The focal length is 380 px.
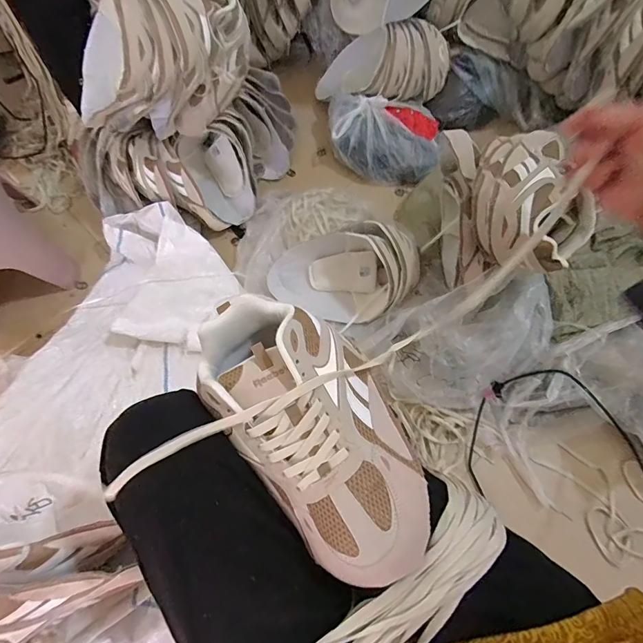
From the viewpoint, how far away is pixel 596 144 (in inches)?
12.50

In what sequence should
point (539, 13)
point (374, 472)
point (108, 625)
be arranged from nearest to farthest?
point (374, 472)
point (108, 625)
point (539, 13)

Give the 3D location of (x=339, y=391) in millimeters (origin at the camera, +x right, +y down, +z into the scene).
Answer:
(16, 63, 340)

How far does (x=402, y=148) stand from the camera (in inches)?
34.22

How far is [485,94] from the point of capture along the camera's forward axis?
0.93 metres

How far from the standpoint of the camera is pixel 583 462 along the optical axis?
0.68m

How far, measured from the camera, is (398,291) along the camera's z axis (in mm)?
699

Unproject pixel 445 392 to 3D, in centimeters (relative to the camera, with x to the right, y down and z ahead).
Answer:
(22.0, 12.7, 68.2)

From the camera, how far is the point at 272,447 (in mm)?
312

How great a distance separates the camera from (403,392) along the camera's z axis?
0.71 metres

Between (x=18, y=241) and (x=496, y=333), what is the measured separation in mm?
919

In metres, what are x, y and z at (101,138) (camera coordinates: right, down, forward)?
(-0.442, -0.367, 0.772)

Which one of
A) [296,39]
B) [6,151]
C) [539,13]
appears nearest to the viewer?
[539,13]

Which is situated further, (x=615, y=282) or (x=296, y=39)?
(x=296, y=39)

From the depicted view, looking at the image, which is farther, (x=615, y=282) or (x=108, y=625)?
(x=615, y=282)

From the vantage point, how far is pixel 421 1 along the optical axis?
2.662ft

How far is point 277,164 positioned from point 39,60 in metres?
0.53

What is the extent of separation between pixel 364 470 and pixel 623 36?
94.8cm

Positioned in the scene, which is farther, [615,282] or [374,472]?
[615,282]

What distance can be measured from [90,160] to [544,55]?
1.00 m

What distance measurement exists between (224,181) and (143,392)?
1.631ft

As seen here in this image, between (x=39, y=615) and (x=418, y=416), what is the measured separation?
59.2 cm

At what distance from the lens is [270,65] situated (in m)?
1.03
